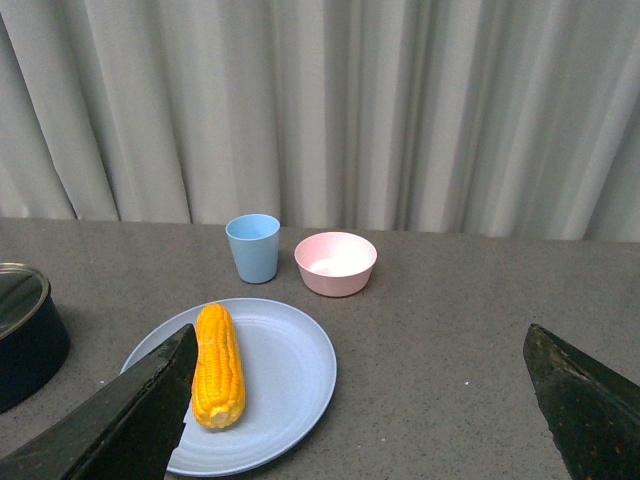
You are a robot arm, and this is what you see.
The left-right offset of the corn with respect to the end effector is 10.5 cm to the left.
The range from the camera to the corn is 37.5 cm.
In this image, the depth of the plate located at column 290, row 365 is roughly 44.8 cm.
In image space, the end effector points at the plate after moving down.
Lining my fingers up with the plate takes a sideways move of 4.2 cm to the left.
